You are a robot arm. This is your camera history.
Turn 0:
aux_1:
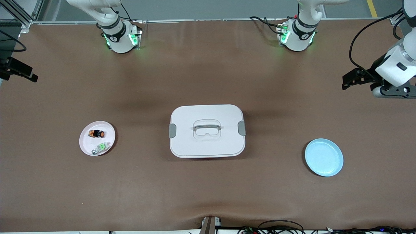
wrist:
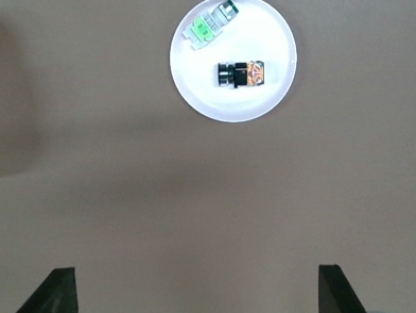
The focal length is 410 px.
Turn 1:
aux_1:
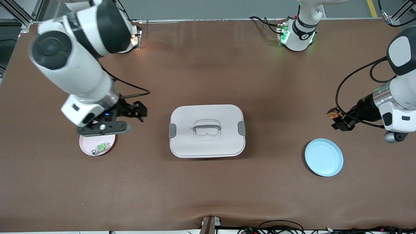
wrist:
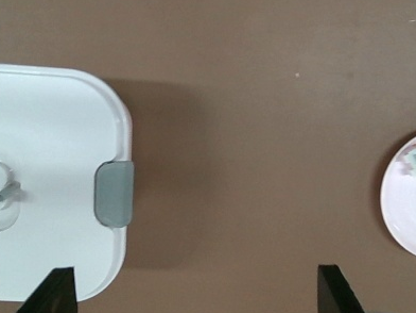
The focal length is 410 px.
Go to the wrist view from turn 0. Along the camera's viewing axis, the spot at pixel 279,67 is 0.596 metres out.
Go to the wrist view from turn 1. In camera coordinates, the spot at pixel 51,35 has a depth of 0.542 metres.
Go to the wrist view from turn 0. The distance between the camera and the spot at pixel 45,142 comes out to 0.663 metres.
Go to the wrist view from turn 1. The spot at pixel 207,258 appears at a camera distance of 0.585 metres.
